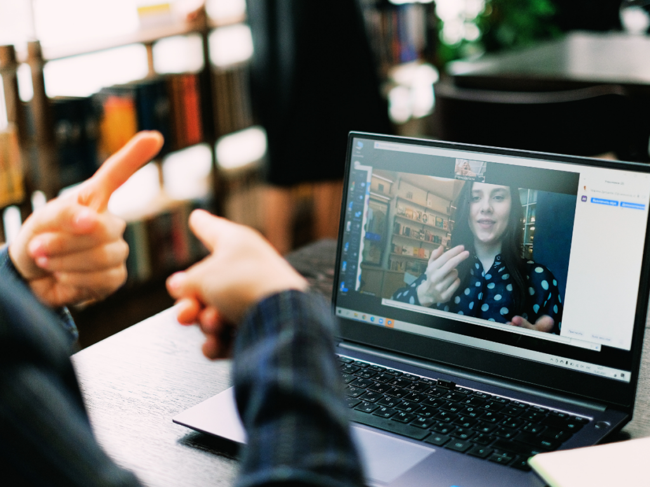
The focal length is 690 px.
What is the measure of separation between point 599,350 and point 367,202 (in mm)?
362

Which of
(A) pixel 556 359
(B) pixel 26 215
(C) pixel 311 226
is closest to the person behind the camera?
(A) pixel 556 359

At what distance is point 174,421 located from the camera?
2.74ft

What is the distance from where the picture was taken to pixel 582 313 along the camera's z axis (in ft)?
2.72

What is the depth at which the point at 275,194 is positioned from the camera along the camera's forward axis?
3188mm

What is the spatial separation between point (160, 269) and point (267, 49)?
102 cm

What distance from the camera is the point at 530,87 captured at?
248 centimetres

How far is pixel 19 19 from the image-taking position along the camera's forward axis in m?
2.23

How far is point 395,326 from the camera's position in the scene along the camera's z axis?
97 cm

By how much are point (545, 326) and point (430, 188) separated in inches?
9.3

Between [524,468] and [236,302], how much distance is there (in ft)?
1.17

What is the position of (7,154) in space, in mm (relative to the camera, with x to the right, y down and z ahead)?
(-1036, -291, 2266)

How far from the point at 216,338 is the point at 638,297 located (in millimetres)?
496

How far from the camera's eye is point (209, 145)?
10.2 ft

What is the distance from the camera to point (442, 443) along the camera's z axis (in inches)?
30.1

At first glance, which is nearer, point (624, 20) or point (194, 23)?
point (194, 23)

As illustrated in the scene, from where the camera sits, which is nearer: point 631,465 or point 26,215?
point 631,465

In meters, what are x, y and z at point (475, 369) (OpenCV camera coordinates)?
(0.20, 0.16, 0.91)

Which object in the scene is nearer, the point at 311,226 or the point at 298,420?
the point at 298,420

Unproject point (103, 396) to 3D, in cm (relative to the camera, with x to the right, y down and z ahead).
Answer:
(-29, 20, 92)

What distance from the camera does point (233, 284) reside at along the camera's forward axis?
1.94ft

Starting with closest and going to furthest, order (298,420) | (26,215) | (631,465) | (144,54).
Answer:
(298,420)
(631,465)
(26,215)
(144,54)

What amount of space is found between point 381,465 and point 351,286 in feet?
1.04
